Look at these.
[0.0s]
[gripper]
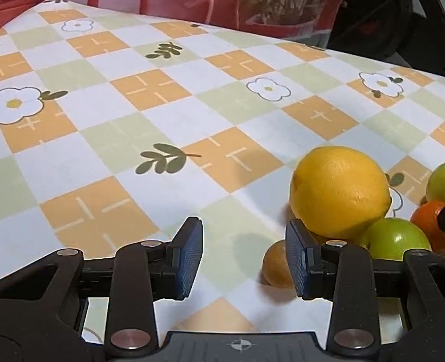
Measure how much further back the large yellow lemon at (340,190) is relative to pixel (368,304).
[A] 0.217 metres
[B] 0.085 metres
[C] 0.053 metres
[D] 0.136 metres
D
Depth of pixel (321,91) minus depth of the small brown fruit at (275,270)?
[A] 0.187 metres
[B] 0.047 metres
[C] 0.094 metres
A
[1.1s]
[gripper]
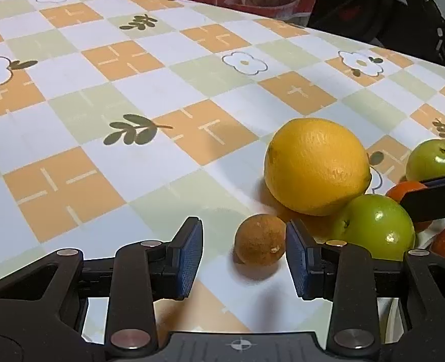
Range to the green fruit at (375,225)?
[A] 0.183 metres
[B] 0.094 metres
A
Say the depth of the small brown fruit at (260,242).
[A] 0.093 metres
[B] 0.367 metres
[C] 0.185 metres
C
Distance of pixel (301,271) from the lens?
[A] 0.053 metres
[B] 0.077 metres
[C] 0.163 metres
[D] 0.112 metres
D
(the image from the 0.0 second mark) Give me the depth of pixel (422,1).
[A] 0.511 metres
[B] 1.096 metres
B
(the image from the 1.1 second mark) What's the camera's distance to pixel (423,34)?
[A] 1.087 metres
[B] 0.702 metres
A
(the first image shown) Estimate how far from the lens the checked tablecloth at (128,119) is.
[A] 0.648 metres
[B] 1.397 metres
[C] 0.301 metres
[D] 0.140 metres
C
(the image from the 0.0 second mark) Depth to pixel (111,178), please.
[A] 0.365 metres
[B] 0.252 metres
B
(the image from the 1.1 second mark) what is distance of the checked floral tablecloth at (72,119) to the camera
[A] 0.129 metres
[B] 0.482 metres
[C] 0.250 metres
C
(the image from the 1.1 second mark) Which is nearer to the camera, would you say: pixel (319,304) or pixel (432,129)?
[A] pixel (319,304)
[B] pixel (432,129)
A
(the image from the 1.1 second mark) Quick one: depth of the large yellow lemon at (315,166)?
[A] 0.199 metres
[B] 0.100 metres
A
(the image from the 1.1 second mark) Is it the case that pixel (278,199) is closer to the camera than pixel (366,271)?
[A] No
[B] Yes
A
